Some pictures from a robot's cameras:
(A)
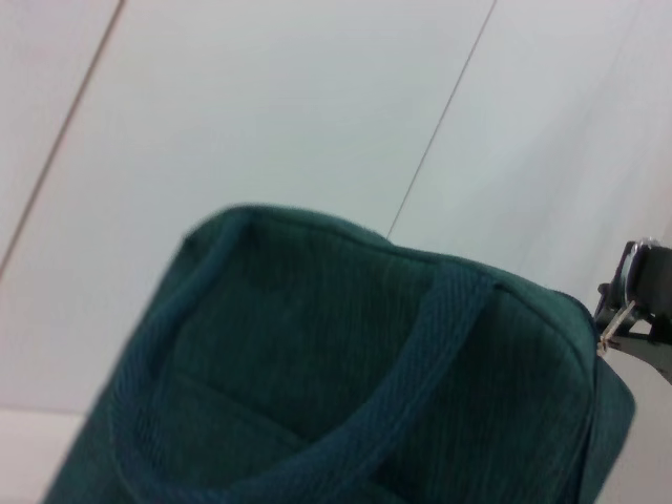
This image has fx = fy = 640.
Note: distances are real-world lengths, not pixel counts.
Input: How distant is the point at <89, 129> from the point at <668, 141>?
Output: 49.8 inches
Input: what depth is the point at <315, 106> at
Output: 21.7 inches
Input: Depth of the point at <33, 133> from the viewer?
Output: 15.1 inches
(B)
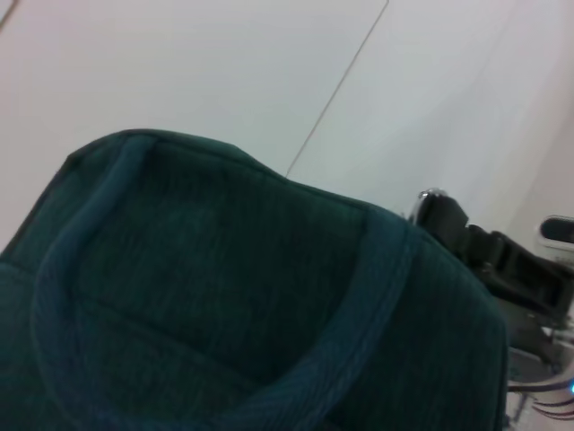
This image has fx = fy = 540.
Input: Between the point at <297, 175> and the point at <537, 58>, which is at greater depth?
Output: The point at <537, 58>
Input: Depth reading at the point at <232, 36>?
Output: 20.9 inches
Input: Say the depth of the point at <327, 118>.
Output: 27.8 inches
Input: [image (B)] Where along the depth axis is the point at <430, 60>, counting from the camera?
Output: 33.3 inches
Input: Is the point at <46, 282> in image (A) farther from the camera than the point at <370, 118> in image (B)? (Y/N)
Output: N
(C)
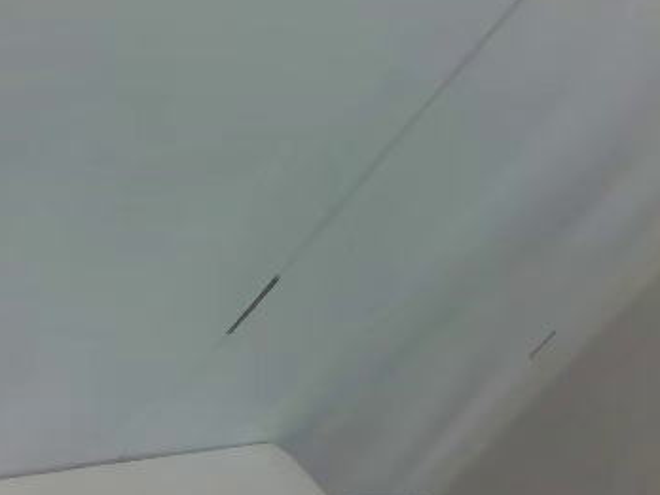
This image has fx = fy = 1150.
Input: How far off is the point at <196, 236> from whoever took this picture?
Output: 20.2 inches
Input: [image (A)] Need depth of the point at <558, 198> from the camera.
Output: 39.5 inches
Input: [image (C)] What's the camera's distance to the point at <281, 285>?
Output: 25.0 inches
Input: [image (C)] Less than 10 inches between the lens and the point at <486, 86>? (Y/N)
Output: N
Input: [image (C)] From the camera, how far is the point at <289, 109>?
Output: 19.2 inches
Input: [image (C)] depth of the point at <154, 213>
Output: 18.5 inches
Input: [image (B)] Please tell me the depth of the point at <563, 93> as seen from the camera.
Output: 58.0 inches
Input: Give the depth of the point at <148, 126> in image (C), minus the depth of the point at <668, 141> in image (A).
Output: -36.0 inches
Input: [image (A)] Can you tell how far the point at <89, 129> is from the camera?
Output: 16.1 inches
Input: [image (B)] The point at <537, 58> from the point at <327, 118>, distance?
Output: 29.2 inches
